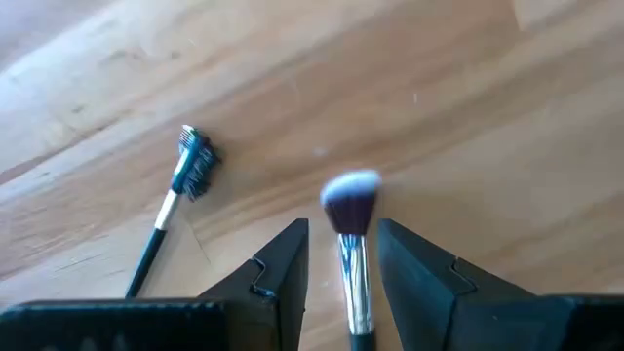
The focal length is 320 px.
Query: What's the range from the camera to the spot at pixel [88, 94]?
Result: around 15 centimeters
Query: How far is it from the spot at pixel [7, 93] over to the spot at pixel [309, 27]?
Result: around 15 centimeters
Query: What is the Euclidean distance between the spot at pixel [337, 75] and the spot at pixel [88, 94]?
Result: around 12 centimeters
Query: What's the depth of the spot at pixel [556, 159] in this frame?
Result: around 14 centimeters
Query: Camera-to-spot at pixel [526, 244] range?
Result: around 14 centimeters
Query: Please tell me the depth of the spot at pixel [7, 93] as seen from the camera.
Result: around 16 centimeters
Query: Please estimate how far the spot at pixel [13, 37] lies from the spot at pixel [526, 244].
Result: around 26 centimeters
